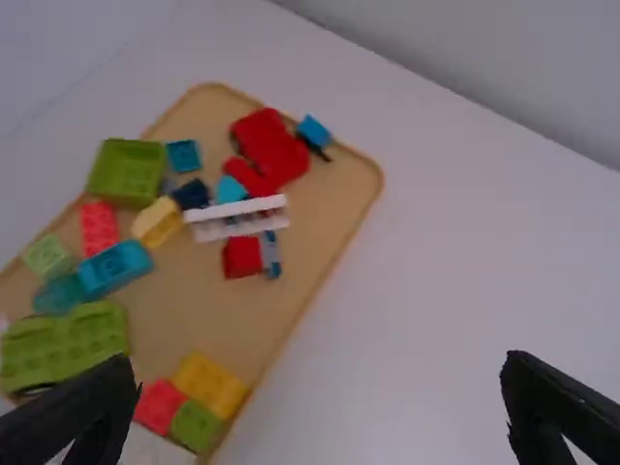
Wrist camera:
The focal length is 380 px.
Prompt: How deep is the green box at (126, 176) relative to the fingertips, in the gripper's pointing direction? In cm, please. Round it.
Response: Something like 29 cm.

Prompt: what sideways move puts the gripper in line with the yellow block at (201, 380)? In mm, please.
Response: 99 mm to the left, more or less.

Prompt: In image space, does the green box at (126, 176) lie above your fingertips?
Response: Yes.

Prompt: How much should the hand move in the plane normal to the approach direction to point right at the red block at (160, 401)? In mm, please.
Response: The gripper should go 129 mm to the left and 182 mm down.

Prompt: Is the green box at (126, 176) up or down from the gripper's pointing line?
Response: You'd move down.

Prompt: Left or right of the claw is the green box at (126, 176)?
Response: Easy: left.

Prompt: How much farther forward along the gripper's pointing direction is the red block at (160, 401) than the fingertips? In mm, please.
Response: 144 mm or so.

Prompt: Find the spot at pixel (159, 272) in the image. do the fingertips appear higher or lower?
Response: The fingertips are lower in the image.

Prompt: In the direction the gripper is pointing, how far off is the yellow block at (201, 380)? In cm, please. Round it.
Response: About 16 cm, forward only.

